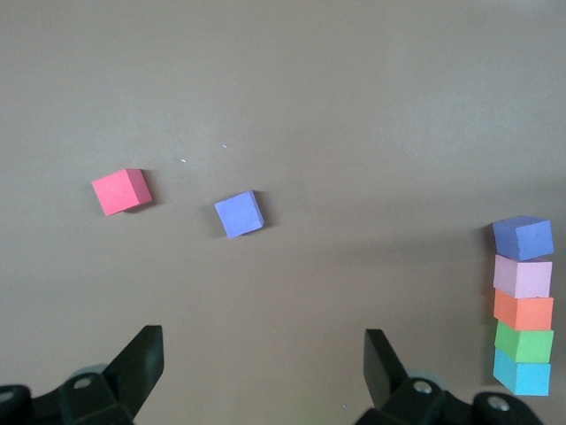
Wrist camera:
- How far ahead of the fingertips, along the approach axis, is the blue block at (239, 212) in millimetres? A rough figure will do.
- About 393 millimetres along the axis.
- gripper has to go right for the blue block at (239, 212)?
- no
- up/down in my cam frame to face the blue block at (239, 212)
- That's a move up.
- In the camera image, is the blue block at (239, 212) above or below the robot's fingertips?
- In the camera image, the blue block at (239, 212) is above the robot's fingertips.
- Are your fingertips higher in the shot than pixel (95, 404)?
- Yes.
